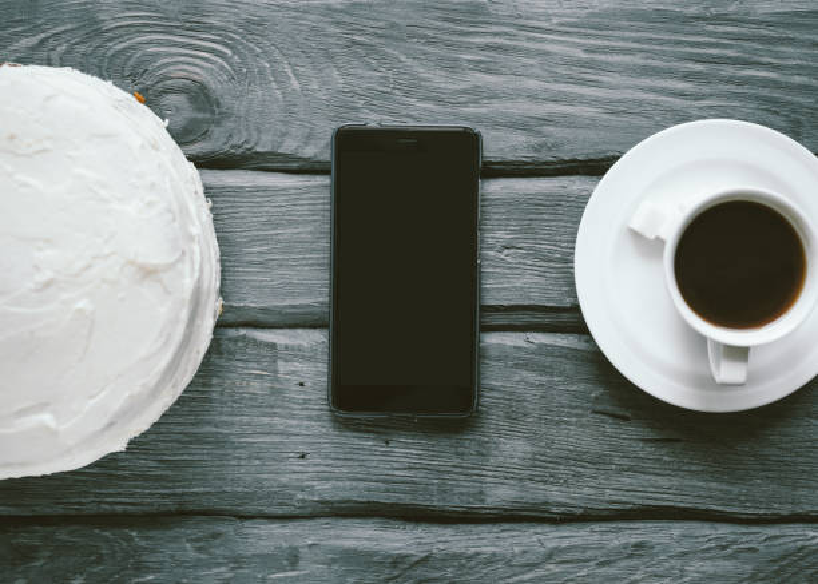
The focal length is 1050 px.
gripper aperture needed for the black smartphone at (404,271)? 3.0 inches
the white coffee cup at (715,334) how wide 3.0 inches
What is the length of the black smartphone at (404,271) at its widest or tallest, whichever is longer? 5.8 inches
